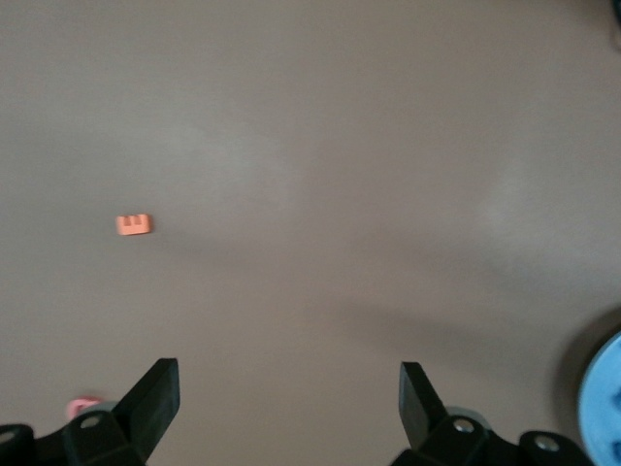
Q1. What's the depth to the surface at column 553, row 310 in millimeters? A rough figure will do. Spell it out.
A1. three hundred seventy-three millimetres

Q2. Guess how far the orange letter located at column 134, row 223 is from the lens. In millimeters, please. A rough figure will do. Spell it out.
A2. three hundred ninety-seven millimetres

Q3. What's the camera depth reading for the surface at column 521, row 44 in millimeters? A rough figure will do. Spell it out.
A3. three hundred fifty-five millimetres

